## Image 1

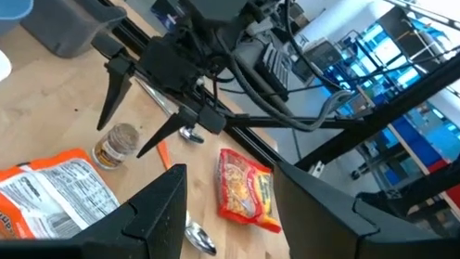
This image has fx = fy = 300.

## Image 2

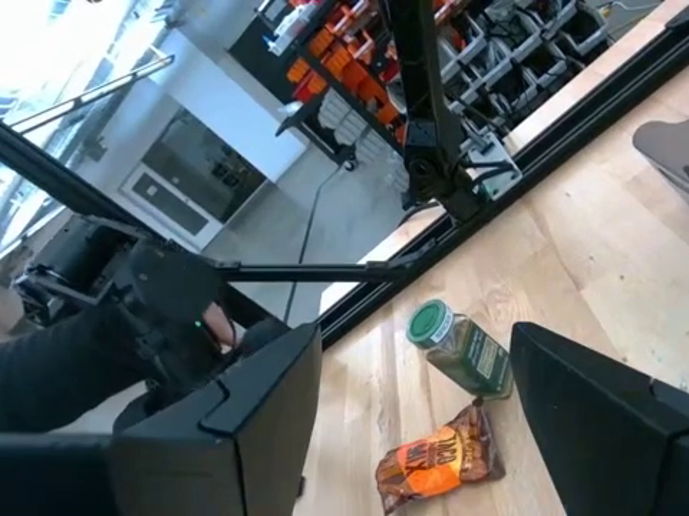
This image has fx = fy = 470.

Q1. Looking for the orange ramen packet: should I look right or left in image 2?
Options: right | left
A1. right

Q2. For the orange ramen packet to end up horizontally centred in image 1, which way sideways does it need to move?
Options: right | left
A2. right

